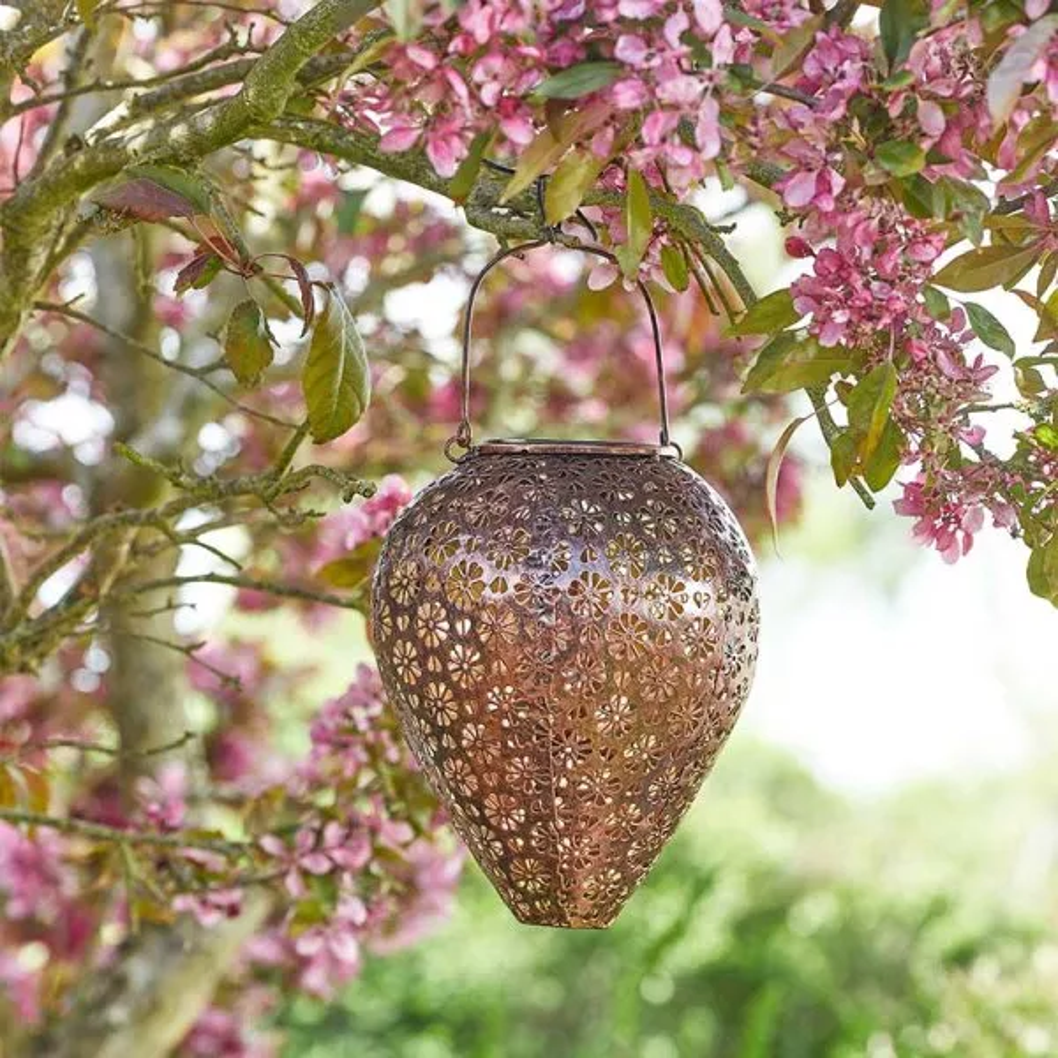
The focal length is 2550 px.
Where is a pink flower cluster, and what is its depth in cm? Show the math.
Position in the image: (866, 274)
Opposite edges: (820, 342), (905, 214)
Span in the image = √((905 − 820)² + (342 − 214)²) = 154 px
True span ≈ 6.4 cm
Depth = focal length × true span ÷ span in the image = 2550 × 6.4 ÷ 154 = 106.0 cm
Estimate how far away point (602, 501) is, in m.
1.131
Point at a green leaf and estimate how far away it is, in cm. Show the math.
Position in the image: (335, 372)
Opposite edges: (332, 439), (337, 291)
Span in the image = √((337 − 332)² + (439 − 291)²) = 148 px
True span ≈ 6.7 cm
Depth = focal length × true span ÷ span in the image = 2550 × 6.7 ÷ 148 = 115.4 cm
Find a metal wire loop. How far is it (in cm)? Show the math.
Position in the image: (468, 328)
Opposite edges: (462, 350), (660, 332)
Span in the image = √((660 − 462)² + (350 − 332)²) = 199 px
True span ≈ 9.5 cm
Depth = focal length × true span ÷ span in the image = 2550 × 9.5 ÷ 199 = 121.7 cm
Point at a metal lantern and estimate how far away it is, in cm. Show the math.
Position in the image: (568, 651)
Opposite edges: (536, 244), (568, 926)
Span in the image = √((568 − 536)² + (926 − 244)²) = 683 px
True span ≈ 30.4 cm
Depth = focal length × true span ÷ span in the image = 2550 × 30.4 ÷ 683 = 113.5 cm
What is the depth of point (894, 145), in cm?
100.1
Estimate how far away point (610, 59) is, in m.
0.991
